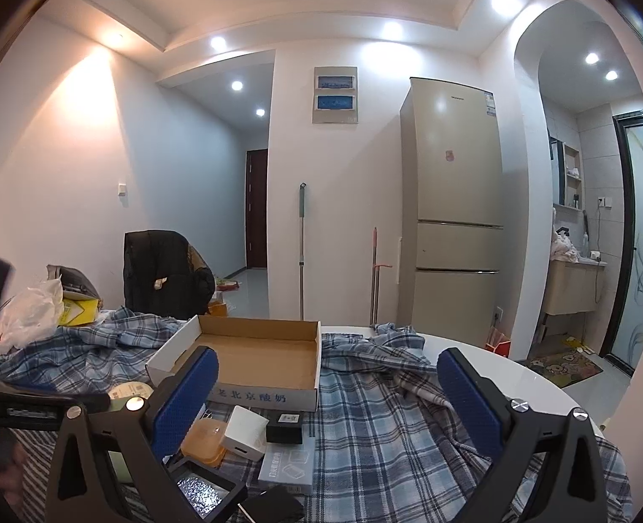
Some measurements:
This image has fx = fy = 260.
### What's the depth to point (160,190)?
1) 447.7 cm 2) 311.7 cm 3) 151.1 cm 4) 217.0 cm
4) 217.0 cm

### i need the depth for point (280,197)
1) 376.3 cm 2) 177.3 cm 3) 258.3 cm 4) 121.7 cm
2) 177.3 cm

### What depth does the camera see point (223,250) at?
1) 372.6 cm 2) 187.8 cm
1) 372.6 cm

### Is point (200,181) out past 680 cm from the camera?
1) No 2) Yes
1) No

